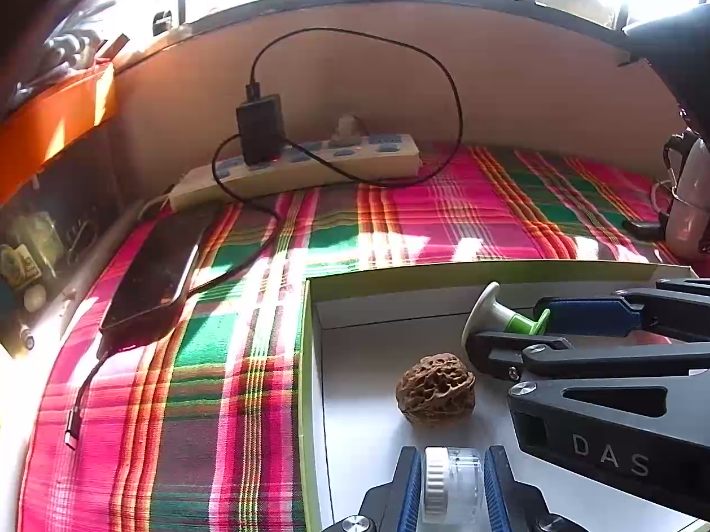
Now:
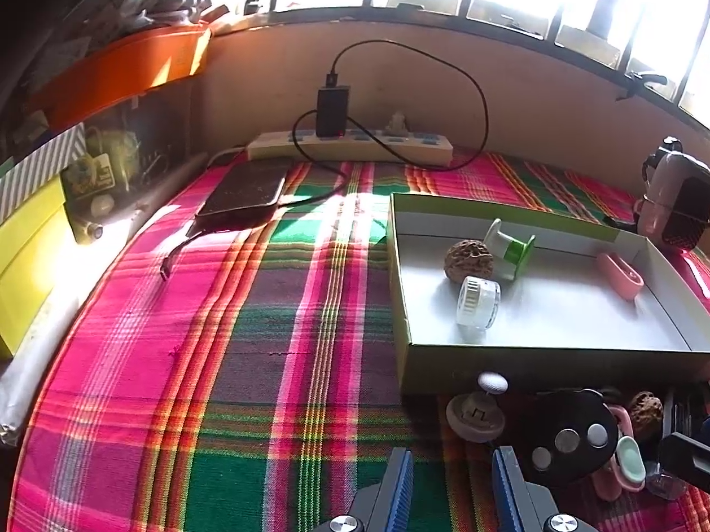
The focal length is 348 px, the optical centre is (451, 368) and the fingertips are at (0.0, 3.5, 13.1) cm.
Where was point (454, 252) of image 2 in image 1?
[407, 389]
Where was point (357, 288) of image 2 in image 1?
[280, 451]
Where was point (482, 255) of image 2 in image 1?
[455, 389]
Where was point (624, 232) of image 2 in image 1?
[658, 260]
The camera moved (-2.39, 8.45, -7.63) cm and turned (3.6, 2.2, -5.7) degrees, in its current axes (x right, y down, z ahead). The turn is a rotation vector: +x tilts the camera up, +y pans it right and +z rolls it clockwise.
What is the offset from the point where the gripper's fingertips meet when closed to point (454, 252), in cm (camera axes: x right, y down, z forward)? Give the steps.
In image 1: (407, 389)
Lens distortion: small
With the camera's turn undone = (407, 389) rotated by (-3.6, -2.2, 5.7) degrees = (390, 406)
Shift in y = 406 - 252 = 154 px
Pixels from centre = 406 - 368 = 38 px
Depth = (focal length × move down - pixels from centre × move ahead) / shift = (348 × 8.45 - 38 × (-7.63)) / 154 = (2940.6 - (-289.94)) / 154 = 3230.54 / 154 = 21.0 cm
Right of the camera ≈ 0.2 cm
Down from the camera ≈ -7.3 cm
From the fingertips = (right, down, depth) - fingertips = (0.2, -7.3, 21.0) - (0.0, 3.5, 13.1) = (0.2, -10.8, 7.9) cm
Between the fingers? no
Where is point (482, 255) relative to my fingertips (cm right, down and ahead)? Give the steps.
In image 1: (455, 389)
Lens distortion: small
With the camera's turn undone = (455, 389) rotated by (-3.6, -2.2, 5.7) degrees = (438, 411)
Shift in y = 411 - 255 = 156 px
Pixels from centre = 411 - 368 = 43 px
Depth = (focal length × move down - pixels from centre × move ahead) / shift = (348 × 8.45 - 43 × (-7.63)) / 156 = (2940.6 - (-328.09)) / 156 = 3268.69 / 156 = 21.0 cm
Right of the camera ≈ 2.0 cm
Down from the camera ≈ -7.1 cm
From the fingertips = (right, down, depth) - fingertips = (2.0, -7.1, 21.0) - (0.0, 3.5, 13.1) = (2.0, -10.6, 7.9) cm
Between the fingers? no
